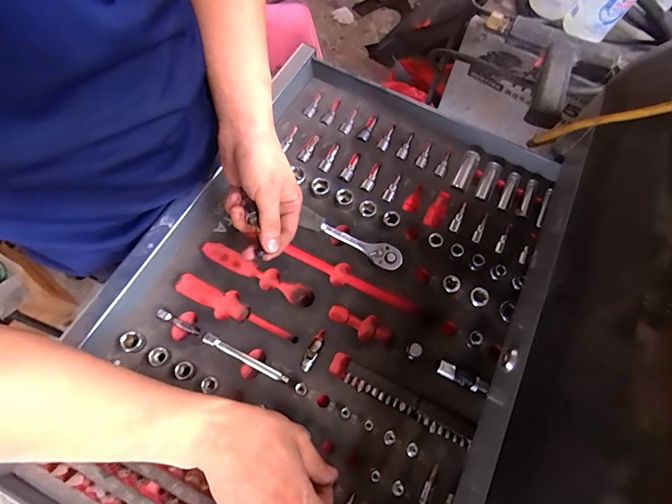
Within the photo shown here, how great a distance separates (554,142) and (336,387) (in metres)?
0.487

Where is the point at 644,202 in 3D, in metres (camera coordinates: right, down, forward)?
(0.258, -0.041, 0.296)

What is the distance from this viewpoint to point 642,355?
0.774ft

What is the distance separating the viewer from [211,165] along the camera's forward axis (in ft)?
1.410

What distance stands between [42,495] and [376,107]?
1.842 ft

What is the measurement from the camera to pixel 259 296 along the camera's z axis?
0.423 metres

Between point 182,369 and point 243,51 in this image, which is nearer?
point 243,51

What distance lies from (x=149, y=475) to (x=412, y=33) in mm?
1747

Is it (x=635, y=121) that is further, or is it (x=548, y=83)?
(x=548, y=83)

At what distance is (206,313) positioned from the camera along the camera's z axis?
41.3cm

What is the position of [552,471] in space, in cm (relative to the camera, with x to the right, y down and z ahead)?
(14.3, 14.5, 23.9)

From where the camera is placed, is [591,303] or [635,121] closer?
[591,303]

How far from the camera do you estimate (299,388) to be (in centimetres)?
37.7

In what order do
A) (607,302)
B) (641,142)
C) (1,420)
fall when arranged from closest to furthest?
(1,420) < (607,302) < (641,142)

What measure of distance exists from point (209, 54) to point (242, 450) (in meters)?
0.331

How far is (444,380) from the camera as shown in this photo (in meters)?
0.395

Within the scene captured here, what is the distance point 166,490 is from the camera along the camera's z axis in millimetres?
352

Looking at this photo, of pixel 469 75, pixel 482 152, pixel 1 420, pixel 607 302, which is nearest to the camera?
pixel 1 420

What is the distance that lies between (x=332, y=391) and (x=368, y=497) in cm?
10.0

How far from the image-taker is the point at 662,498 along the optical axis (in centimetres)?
22.5

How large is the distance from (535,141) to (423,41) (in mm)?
1229

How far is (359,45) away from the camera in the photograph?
1.744 metres

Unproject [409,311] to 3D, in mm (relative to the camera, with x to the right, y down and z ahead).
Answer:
(84, 68, 420)
